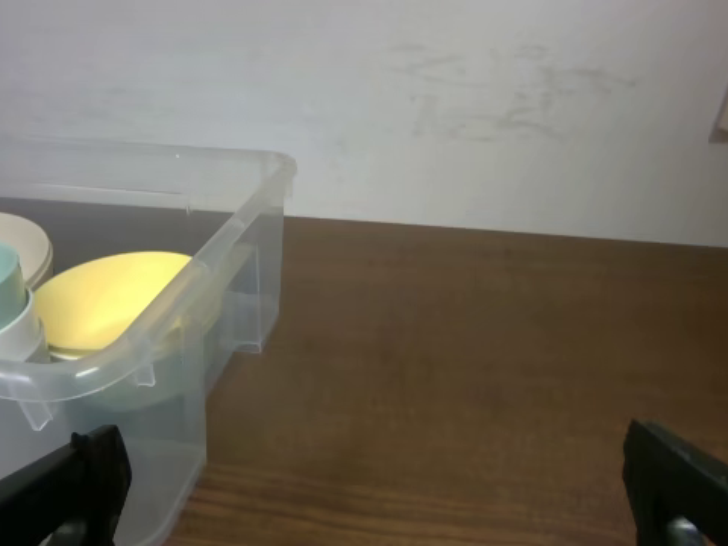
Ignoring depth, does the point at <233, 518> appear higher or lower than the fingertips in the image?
lower
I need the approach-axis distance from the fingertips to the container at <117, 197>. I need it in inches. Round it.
roughly 13 in
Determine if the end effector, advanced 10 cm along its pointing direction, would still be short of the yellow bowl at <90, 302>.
yes
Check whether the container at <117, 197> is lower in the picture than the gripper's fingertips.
no
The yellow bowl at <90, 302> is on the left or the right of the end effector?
left
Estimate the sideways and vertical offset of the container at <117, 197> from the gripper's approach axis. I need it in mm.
216 mm to the left; 47 mm down
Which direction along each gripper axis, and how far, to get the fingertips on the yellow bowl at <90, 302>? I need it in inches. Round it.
8 in to the left; 4 in down; 9 in forward
